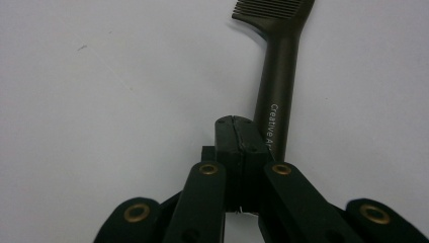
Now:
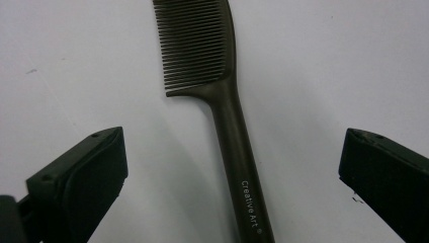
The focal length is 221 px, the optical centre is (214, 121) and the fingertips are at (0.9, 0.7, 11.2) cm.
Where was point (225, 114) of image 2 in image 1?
[281, 46]
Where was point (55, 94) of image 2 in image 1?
[107, 64]
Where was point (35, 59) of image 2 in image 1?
[84, 36]
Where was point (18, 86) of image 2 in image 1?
[71, 62]
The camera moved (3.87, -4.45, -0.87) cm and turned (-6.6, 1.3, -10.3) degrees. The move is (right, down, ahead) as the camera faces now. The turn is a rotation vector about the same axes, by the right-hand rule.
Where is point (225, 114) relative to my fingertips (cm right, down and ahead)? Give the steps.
Match in image 1: (281, 46)
Lens distortion: small
Corrected for the turn = (281, 46) rotated by (6.6, -1.3, 10.3) degrees = (293, 31)
Shift in y = 31 - 114 = -83 px
Pixels from centre = 31 - 121 = -90 px
Depth = (focal length × move down - pixels from centre × move ahead) / shift = (221 × (-4.45) - (-90) × (-0.87)) / (-83) = (-983.45 - 78.3) / (-83) = -1061.75 / (-83) = 12.8 cm
Right of the camera = (x - centre x) × depth / focal length = (225 - 214) × 12.8 / 221 = 0.6 cm
Down from the camera = (y - centre y) × depth / focal length = (114 - 121) × 12.8 / 221 = -0.4 cm
From the fingertips = (right, down, depth) - fingertips = (0.6, -0.4, 12.8) - (0.9, 0.7, 11.2) = (-0.3, -1.1, 1.6) cm
Between the fingers? no
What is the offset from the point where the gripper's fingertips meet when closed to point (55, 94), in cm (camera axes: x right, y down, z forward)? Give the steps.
Match in image 1: (107, 64)
Lens distortion: small
Corrected for the turn = (107, 64) rotated by (6.6, -1.3, 10.3) degrees = (111, 15)
Shift in y = 15 - 94 = -79 px
Pixels from centre = 15 - 121 = -106 px
Depth = (focal length × move down - pixels from centre × move ahead) / shift = (221 × (-4.45) - (-106) × (-0.87)) / (-79) = (-983.45 - 92.22) / (-79) = -1075.67 / (-79) = 13.6 cm
Right of the camera = (x - centre x) × depth / focal length = (55 - 214) × 13.6 / 221 = -9.8 cm
Down from the camera = (y - centre y) × depth / focal length = (94 - 121) × 13.6 / 221 = -1.7 cm
From the fingertips = (right, down, depth) - fingertips = (-9.8, -1.7, 13.6) - (0.9, 0.7, 11.2) = (-10.7, -2.4, 2.4) cm
Between the fingers? no
